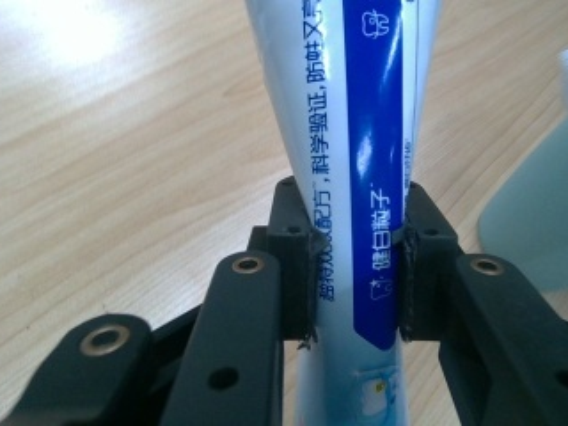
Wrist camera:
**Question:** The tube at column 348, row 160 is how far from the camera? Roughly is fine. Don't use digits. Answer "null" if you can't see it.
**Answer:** three inches

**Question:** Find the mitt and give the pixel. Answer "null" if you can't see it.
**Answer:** null

